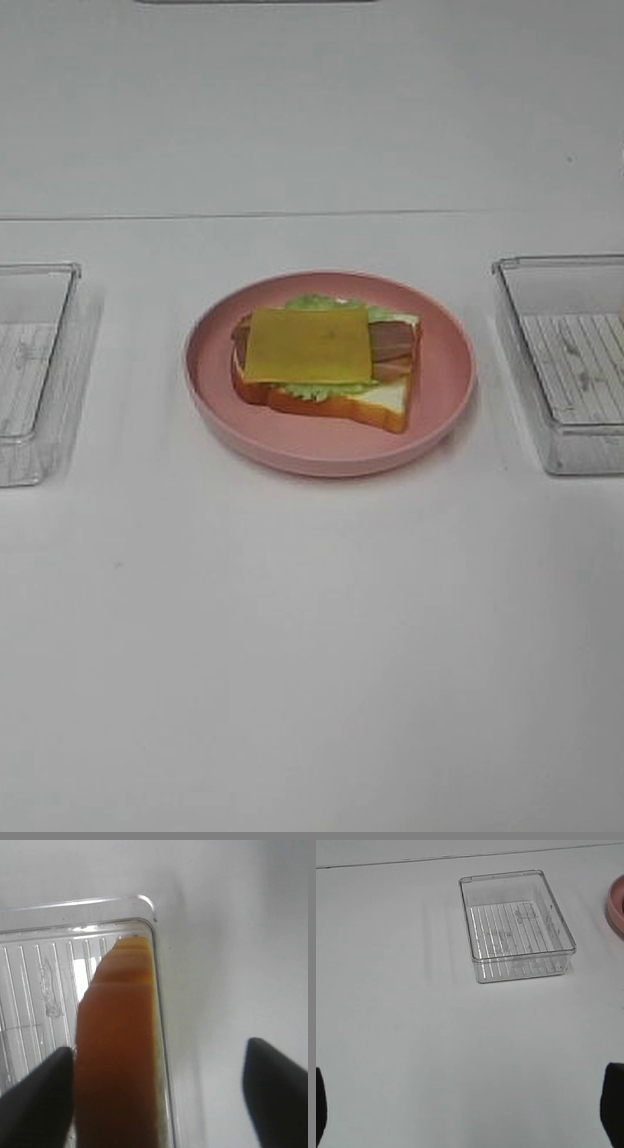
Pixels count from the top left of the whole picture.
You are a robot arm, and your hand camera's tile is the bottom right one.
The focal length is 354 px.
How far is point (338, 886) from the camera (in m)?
0.649
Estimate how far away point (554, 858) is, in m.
0.680
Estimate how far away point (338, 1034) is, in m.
0.437
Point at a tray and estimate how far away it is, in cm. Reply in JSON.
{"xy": [518, 926], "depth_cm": 55.6}
